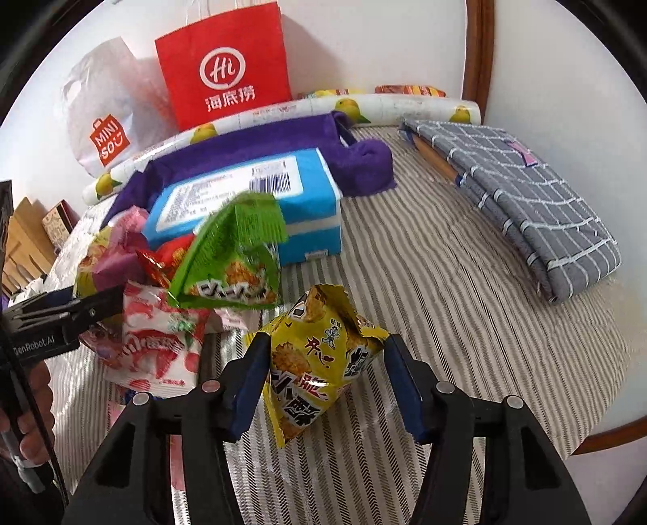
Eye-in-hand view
- What's the distance from my viewpoint to point (542, 292)? In cm, please. Return JSON.
- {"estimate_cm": 15.3}
- How far does point (470, 232) lie from the point of view of this shot? In cm, please. Return JSON.
- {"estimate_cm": 20.8}
- Of point (339, 82) and point (242, 302), which has the smaller depth? Return JSON.
- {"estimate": "point (242, 302)"}
- Find the distance between point (206, 226) and the camera. In cm, please. Return JSON.
- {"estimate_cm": 11.5}
- At what distance from the camera does point (279, 219) appear? In cm, please. Return JSON.
- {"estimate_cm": 11.0}
- Given 60 cm, is point (285, 108) nearer the camera than that? Return JSON.
- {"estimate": true}
